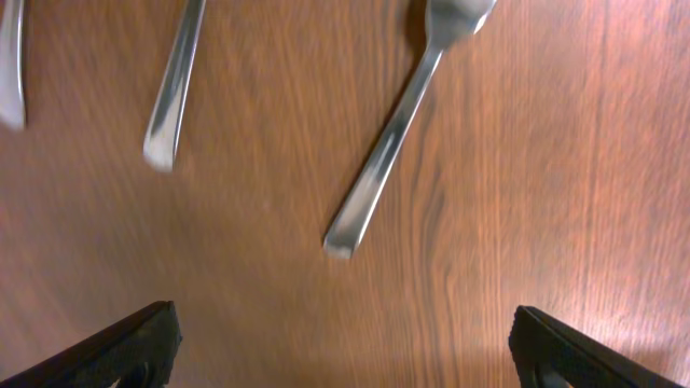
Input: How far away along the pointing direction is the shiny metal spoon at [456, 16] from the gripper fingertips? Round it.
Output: Approx. 9 centimetres.
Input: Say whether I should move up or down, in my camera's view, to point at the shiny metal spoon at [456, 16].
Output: Up, toward the shiny metal spoon at [456, 16].
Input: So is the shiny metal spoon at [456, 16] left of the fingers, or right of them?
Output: Right!
